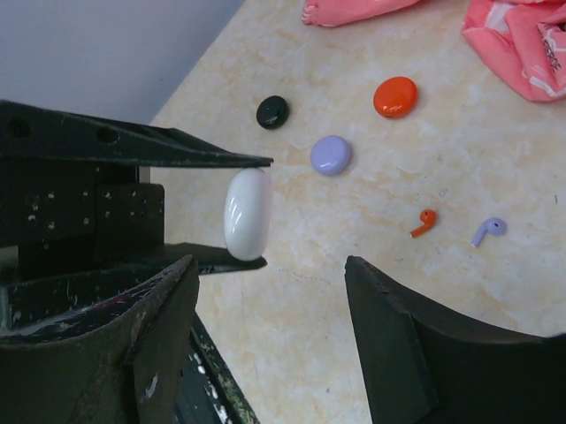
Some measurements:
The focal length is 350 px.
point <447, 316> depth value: 8.2 cm
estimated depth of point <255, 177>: 17.2 cm
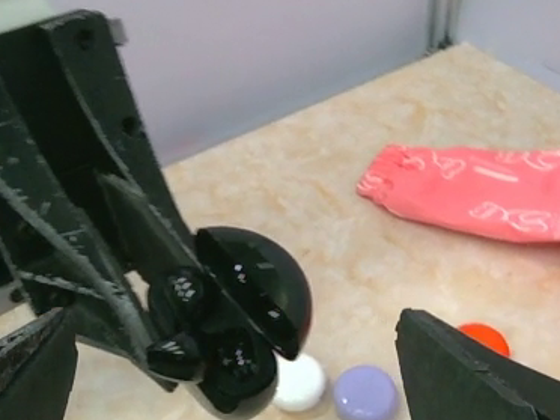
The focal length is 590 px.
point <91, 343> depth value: 20.1 cm
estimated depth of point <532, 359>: 47.5 cm
